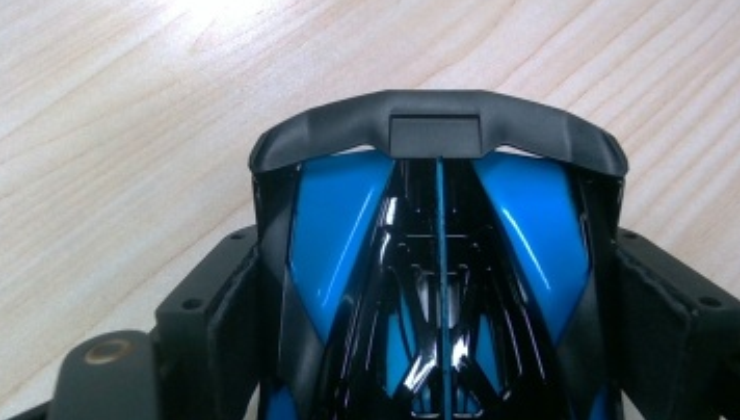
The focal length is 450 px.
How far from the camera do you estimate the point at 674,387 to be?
62 millimetres

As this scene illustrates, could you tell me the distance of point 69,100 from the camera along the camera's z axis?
0.130 meters

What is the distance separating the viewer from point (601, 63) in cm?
13.0

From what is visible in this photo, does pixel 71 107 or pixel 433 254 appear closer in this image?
pixel 433 254

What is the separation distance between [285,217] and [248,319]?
18mm

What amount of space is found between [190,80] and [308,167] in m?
0.072

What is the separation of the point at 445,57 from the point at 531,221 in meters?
0.075

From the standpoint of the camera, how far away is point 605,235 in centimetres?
7.5

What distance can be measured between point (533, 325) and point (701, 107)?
9.8cm

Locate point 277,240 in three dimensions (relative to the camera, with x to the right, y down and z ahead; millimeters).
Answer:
(-15, 5, 77)

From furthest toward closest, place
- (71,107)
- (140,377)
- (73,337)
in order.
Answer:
1. (71,107)
2. (73,337)
3. (140,377)

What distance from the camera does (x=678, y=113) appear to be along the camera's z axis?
123mm

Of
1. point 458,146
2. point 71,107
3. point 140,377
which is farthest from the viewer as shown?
point 71,107

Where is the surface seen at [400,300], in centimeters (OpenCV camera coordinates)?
(0.5, 1.5, 7.3)

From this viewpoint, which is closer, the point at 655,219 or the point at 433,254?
the point at 433,254

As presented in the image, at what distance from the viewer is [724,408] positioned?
0.196ft

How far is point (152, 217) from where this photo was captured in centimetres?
11.6

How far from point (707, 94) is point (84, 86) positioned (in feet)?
0.582

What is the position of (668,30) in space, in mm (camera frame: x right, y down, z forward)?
(90, -54, 134)

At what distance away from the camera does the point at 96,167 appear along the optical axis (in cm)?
12.2

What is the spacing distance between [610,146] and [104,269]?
0.114 m

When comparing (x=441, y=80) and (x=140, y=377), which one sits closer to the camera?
(x=140, y=377)

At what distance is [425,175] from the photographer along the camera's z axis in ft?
0.255
